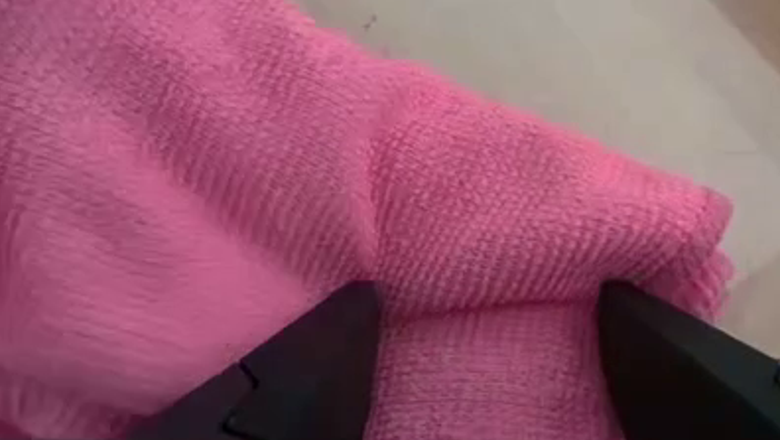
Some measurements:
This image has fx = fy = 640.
Quick one: fingertip distance to the pink towel located at column 499, row 214 in centimeters? Format: JSON
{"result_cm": 1.8}
